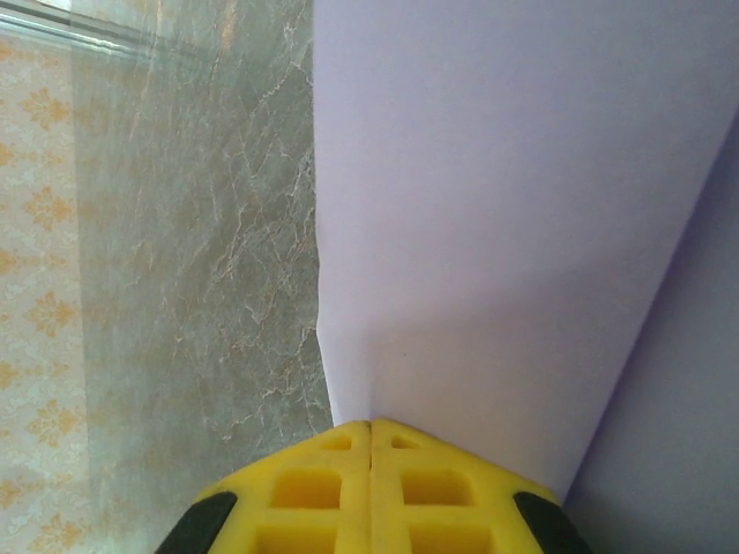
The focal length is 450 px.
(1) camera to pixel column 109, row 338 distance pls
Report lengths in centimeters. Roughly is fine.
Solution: ~41 cm.
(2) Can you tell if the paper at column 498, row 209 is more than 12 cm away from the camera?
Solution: No.
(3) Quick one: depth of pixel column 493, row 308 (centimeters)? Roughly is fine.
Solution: ~8 cm.
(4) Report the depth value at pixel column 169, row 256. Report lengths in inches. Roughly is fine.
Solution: ~10 in.
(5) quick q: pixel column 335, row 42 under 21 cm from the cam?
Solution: Yes.
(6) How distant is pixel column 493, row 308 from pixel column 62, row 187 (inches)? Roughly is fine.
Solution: ~28 in.
